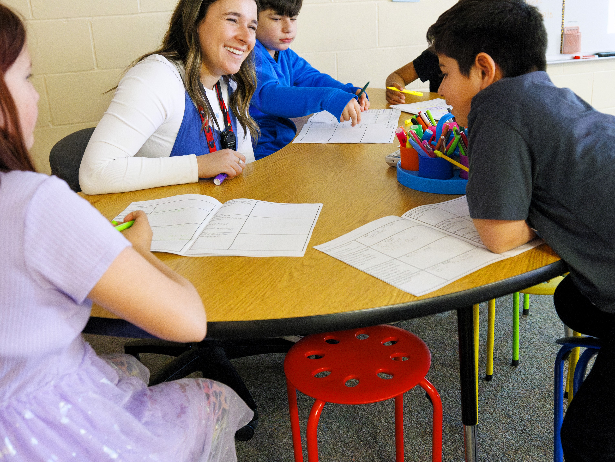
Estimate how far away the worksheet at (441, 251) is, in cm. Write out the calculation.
Edges: (315, 249), (540, 241)
True size ~ 38.1 cm
Size in the image = sqrt((540 - 315)**2 + (249 - 241)**2) = 225 px
Focal length ~ 640 px
Distance = focal length * true size / size in the image = 640 * 38.1 / 225 = 108.4 cm
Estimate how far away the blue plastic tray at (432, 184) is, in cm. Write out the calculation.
Edges: (396, 177), (467, 183)
True size ~ 15.1 cm
Size in the image = sqrt((467 - 396)**2 + (183 - 177)**2) = 71 px
Distance = focal length * true size / size in the image = 640 * 15.1 / 71 = 136.1 cm
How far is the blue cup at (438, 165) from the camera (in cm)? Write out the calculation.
Edges: (418, 165), (453, 170)
True size ~ 7.7 cm
Size in the image = sqrt((453 - 418)**2 + (170 - 165)**2) = 35 px
Distance = focal length * true size / size in the image = 640 * 7.7 / 35 = 140.8 cm
